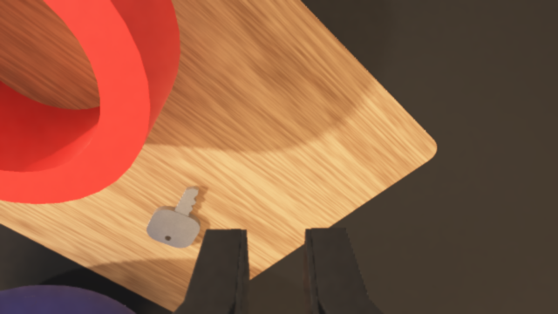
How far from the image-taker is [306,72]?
0.180 meters

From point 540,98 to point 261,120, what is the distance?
0.128 m

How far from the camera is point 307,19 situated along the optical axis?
0.545 ft

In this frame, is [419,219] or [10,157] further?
[419,219]

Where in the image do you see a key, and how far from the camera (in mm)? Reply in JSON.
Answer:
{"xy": [176, 221], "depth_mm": 230}

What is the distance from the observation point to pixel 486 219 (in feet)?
0.756

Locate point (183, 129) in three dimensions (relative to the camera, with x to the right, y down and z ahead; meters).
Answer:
(-0.046, -0.013, 0.198)

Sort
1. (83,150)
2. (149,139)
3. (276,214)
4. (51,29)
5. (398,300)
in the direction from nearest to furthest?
(83,150) → (51,29) → (149,139) → (276,214) → (398,300)

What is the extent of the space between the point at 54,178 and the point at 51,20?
0.217 feet

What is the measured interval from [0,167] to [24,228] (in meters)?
0.103

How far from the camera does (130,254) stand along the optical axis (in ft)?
0.825

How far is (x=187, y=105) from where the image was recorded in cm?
19.0

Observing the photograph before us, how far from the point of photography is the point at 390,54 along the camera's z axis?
0.175 meters

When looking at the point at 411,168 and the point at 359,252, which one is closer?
the point at 411,168

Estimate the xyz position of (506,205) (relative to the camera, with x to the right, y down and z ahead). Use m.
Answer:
(0.125, 0.027, 0.224)

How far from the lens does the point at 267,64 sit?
0.178 meters

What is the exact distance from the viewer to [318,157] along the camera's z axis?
0.207m

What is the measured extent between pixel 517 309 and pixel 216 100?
0.817 feet
